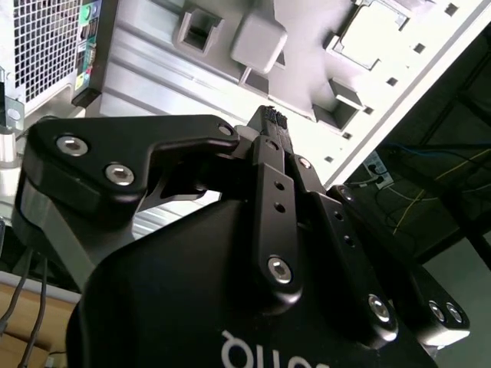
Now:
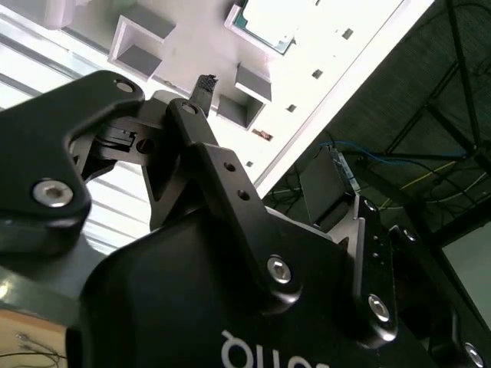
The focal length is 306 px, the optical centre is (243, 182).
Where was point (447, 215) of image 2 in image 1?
[485, 203]
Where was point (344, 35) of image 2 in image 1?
[415, 49]
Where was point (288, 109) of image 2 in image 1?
[365, 111]
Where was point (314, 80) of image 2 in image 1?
[390, 87]
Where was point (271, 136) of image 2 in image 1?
[350, 135]
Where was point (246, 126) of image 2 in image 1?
[340, 128]
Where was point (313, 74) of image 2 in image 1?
[388, 82]
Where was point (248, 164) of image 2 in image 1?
[328, 159]
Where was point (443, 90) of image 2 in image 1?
[475, 80]
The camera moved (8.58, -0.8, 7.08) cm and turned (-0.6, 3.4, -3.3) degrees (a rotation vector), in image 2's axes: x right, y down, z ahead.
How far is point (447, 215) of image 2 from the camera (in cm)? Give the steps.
Same point in image 1: (485, 203)
Lens distortion: small
Without the rotation = (485, 203) rotated by (0.6, -3.4, 3.3) degrees = (455, 212)
Parallax in x = 455 − 447 = 8 px, too small to triangulate
Depth by eye ≈ 147.9 cm
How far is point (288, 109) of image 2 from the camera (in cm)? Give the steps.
Same point in image 1: (365, 111)
Lens distortion: small
Without the rotation = (365, 111) rotated by (0.6, -3.4, 3.3) degrees = (349, 116)
Parallax in x = 349 − 288 = 61 px
Pixels from centre = 349 − 243 = 106 px
Depth = (focal length × move right − pixels from centre × move ahead) / parallax = (306 × 8.58 − 106 × 7.08) / 61 = (2625.48 − 750.48) / 61 = 1875 / 61 = 30.7 cm
